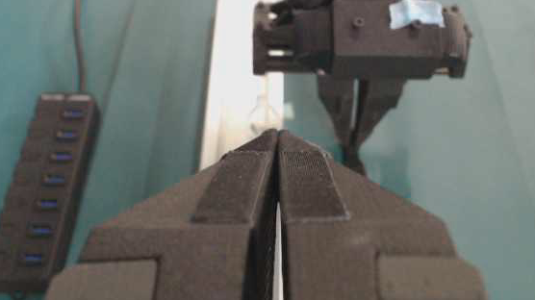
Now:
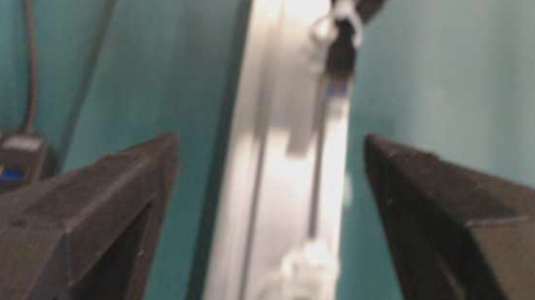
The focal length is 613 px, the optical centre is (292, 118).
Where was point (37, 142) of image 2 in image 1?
[87, 96]
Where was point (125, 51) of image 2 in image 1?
[138, 52]
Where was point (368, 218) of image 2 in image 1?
[305, 123]
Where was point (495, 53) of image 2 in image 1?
hidden
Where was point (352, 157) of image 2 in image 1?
[291, 93]
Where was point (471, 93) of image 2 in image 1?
hidden
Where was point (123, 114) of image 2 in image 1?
[140, 84]
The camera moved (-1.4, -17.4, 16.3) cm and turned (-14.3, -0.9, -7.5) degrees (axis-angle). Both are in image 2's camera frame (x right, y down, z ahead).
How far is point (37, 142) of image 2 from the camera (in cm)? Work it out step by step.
Match in image 1: (87, 96)
Lens distortion: small
Corrected for the turn = (87, 96) rotated by (14.3, 0.9, 7.5) degrees = (103, -89)
Parallax in y = -89 - 142 = -231 px
Pixels from centre = -89 - 118 = -207 px
Depth = (focal length * move down - pixels from centre * move ahead) / parallax = (613 * (-17.4) - (-207) * 16.3) / (-231) = (-10666.2 - (-3374.1)) / (-231) = -7292.1 / (-231) = 31.6 cm
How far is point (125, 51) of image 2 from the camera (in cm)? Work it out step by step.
Match in image 1: (138, 52)
Lens distortion: small
Corrected for the turn = (138, 52) rotated by (14.3, 0.9, 7.5) degrees = (160, -130)
Parallax in y = -130 - 51 = -181 px
Pixels from centre = -130 - 118 = -248 px
Depth = (focal length * move down - pixels from centre * move ahead) / parallax = (613 * (-17.4) - (-248) * 16.3) / (-181) = (-10666.2 - (-4042.4)) / (-181) = -6623.8 / (-181) = 36.6 cm
